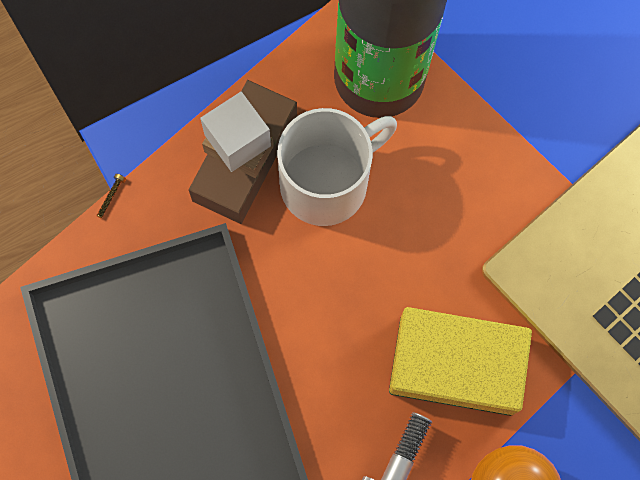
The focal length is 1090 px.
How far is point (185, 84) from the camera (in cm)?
104.4
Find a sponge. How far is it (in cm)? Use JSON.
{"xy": [460, 361], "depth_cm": 93.8}
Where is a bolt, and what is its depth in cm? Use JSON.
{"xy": [111, 194], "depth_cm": 100.6}
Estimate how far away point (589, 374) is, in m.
0.96
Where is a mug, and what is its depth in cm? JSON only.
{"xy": [328, 163], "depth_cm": 102.0}
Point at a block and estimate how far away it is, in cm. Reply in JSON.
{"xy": [236, 131], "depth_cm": 92.1}
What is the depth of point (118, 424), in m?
0.96
